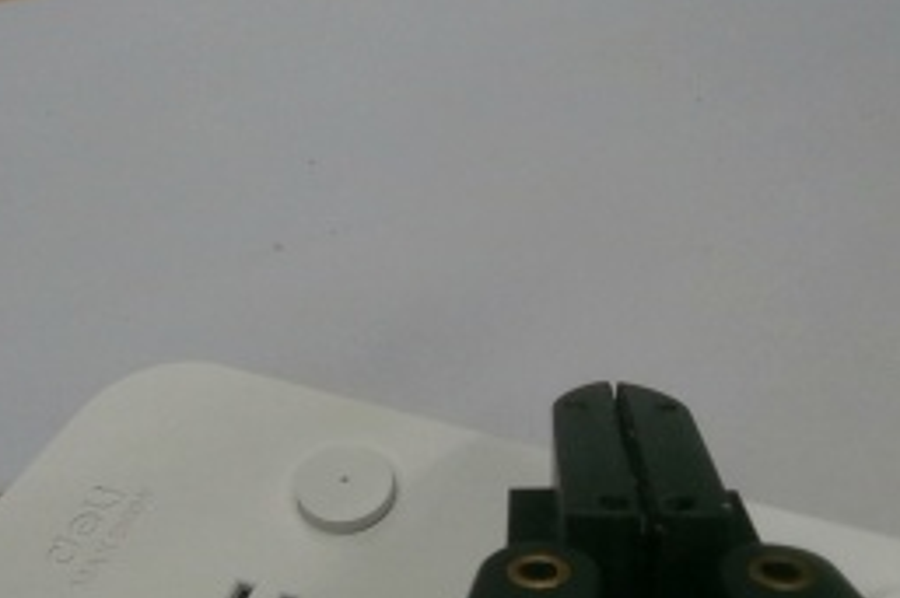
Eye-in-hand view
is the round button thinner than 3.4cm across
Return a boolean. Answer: true
